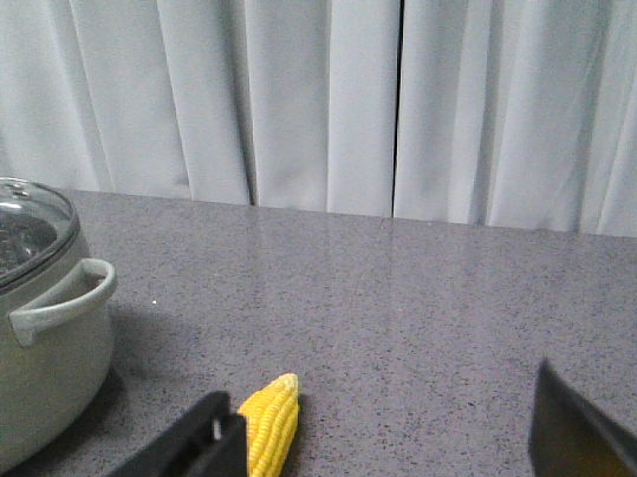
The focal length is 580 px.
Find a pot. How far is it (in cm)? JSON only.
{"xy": [56, 333], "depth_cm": 37.0}
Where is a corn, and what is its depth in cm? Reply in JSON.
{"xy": [272, 410], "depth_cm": 39.1}
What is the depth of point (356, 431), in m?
0.43
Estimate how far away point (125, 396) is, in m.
0.46
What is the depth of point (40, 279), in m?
0.36
